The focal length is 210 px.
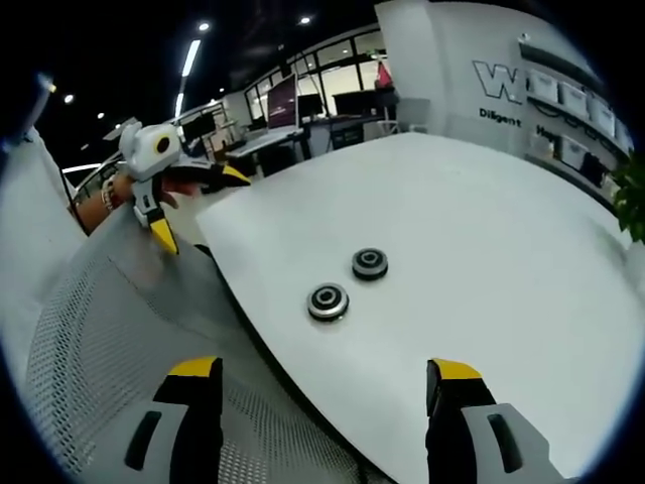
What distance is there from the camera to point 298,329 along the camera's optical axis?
21.1 cm

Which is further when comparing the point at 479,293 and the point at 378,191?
the point at 378,191

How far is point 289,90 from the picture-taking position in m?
0.610

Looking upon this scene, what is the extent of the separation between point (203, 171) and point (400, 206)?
13.10 inches

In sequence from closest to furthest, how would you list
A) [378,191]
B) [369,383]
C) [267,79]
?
[369,383] < [378,191] < [267,79]

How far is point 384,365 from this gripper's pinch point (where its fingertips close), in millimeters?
71

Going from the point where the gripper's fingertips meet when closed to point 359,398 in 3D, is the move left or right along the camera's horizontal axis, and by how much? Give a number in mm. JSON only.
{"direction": "right", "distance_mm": 24}

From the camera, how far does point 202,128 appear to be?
2552 millimetres

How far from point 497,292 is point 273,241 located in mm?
334

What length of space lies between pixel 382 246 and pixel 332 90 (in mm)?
4044

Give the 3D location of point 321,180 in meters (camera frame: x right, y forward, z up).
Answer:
(-0.008, 0.523, 0.197)

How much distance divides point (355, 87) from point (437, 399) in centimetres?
388.0

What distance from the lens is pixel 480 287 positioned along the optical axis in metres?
0.199

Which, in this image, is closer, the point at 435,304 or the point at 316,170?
the point at 435,304

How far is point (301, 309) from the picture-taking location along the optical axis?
0.230 metres

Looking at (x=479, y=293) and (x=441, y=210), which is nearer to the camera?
(x=479, y=293)

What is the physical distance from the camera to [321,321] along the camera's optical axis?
0.213 meters

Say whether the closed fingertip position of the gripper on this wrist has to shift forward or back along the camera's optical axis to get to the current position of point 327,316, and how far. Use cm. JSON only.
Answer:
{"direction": "forward", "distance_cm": 8.0}

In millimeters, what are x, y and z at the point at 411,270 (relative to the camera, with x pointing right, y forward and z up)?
(105, 243, -16)

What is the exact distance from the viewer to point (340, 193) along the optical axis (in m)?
0.444

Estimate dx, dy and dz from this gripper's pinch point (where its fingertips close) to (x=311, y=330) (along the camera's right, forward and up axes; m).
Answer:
(-0.017, 0.082, -0.012)

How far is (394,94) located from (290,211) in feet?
7.623

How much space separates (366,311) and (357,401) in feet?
0.310

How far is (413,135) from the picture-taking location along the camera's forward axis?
0.918 metres

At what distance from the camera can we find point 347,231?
329 mm

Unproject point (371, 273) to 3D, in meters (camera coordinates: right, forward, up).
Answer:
(0.052, 0.233, -0.018)

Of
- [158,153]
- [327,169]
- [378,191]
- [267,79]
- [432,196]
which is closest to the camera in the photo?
[158,153]
